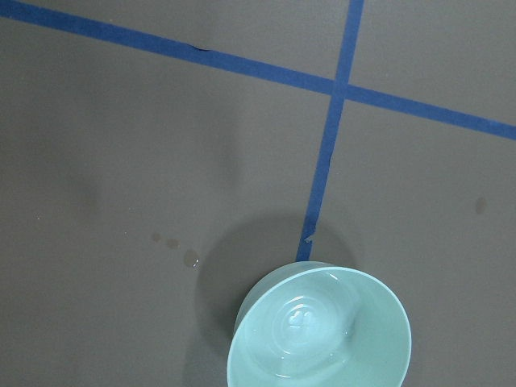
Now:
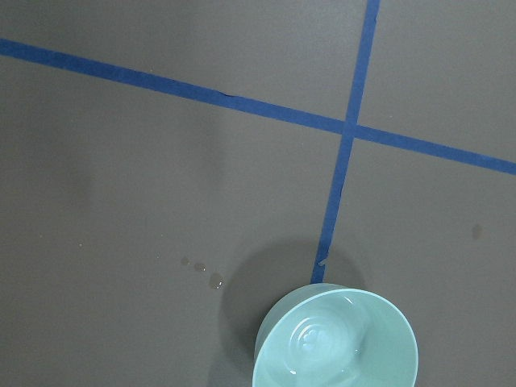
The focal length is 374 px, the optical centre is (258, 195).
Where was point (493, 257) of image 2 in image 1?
[498, 233]
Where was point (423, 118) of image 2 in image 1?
[423, 77]
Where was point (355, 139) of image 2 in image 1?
[346, 101]
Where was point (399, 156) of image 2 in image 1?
[395, 121]
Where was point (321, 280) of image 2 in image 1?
[307, 257]
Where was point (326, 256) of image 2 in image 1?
[312, 232]
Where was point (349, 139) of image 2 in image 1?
[339, 101]
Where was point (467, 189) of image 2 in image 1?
[471, 157]
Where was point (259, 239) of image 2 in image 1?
[238, 213]
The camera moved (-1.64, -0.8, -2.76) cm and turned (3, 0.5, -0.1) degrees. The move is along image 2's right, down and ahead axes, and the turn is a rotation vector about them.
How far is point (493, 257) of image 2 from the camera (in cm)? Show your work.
Same point in image 1: (498, 233)
Lens distortion: small
With the camera's turn undone = (498, 233) rotated by (-3, -0.5, 0.1) degrees = (495, 253)
Parallax in y = 253 - 257 = -4 px, too small to triangulate
Depth by eye ≈ 32.2 cm
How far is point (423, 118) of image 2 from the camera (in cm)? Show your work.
Same point in image 1: (423, 77)
Lens distortion: small
With the camera's turn undone = (423, 77) rotated by (-3, -0.5, 0.1) degrees = (417, 99)
Parallax in y = 99 - 118 = -19 px
Pixels from centre = 99 - 195 = -96 px
Depth = (focal length · move down - pixels from centre · move ahead) / parallax = (374 · (-0.8) - (-96) · (-2.76)) / (-19) = (-299.2 - 264.96) / (-19) = -564.16 / (-19) = 29.7 cm
